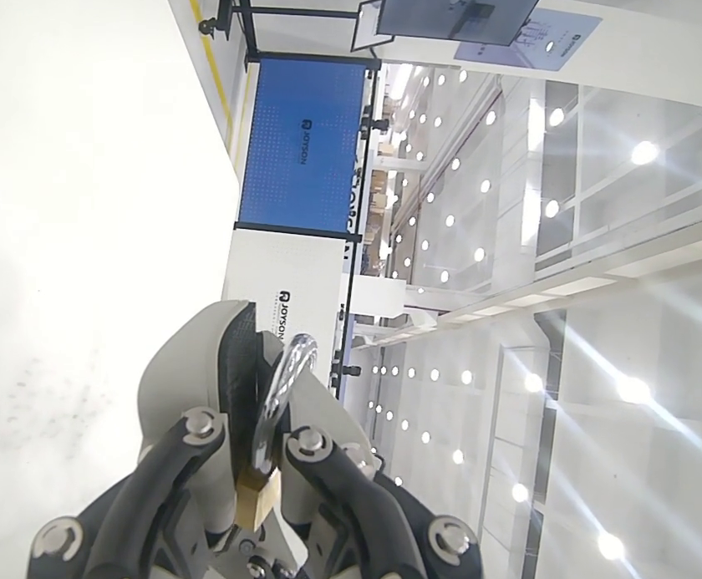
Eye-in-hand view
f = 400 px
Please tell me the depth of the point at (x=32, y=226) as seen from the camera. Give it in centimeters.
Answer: 20.5 centimeters.
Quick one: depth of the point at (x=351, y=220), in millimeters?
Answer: 3360 millimeters.
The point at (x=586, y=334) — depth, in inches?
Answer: 257.6 inches.
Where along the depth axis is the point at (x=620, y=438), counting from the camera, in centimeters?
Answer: 566.0 centimeters.
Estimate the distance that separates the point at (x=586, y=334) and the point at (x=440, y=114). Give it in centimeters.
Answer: 467.3 centimeters.
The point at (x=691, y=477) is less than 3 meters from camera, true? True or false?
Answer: False.
